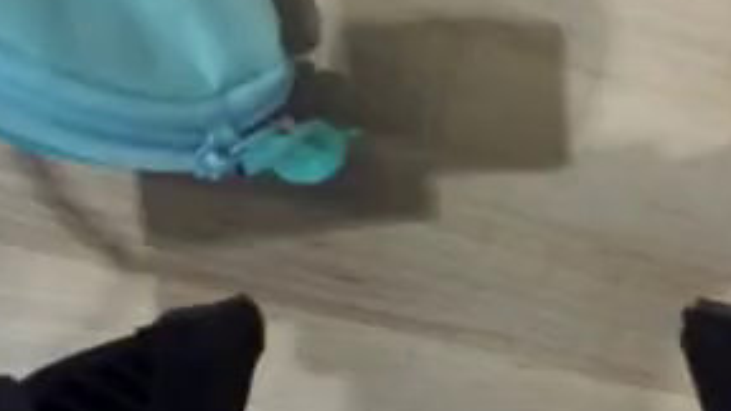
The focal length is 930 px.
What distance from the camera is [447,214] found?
0.878ft

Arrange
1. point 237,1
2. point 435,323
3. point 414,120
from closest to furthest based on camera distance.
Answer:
point 237,1
point 414,120
point 435,323

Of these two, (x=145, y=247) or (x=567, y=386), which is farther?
(x=567, y=386)

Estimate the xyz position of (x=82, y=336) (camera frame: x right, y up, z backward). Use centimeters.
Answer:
(-8.0, -3.8, -27.5)

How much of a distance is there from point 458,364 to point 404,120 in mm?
80

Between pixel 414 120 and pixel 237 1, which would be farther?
pixel 414 120

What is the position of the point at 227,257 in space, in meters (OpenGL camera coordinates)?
(-0.039, -0.015, -0.269)

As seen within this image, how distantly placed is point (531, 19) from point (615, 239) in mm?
72

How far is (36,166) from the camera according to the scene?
0.256 meters

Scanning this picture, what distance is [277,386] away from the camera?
11.23 inches

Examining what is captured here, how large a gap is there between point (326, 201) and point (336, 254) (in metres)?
0.017

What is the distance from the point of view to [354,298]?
0.276 m

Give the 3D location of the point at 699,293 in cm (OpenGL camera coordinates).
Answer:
(10.5, -2.7, -28.2)

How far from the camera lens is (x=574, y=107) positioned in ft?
0.846

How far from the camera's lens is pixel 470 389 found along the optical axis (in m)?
0.290

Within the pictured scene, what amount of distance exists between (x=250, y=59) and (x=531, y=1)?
0.262 feet

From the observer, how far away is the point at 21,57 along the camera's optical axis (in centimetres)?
17.4

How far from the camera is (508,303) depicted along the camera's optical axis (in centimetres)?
27.9

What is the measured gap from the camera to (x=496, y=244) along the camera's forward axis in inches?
10.70

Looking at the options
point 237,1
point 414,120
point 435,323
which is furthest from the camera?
point 435,323

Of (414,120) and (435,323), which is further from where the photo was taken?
(435,323)

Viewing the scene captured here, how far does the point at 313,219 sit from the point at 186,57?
0.080m

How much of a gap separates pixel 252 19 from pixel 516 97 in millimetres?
76
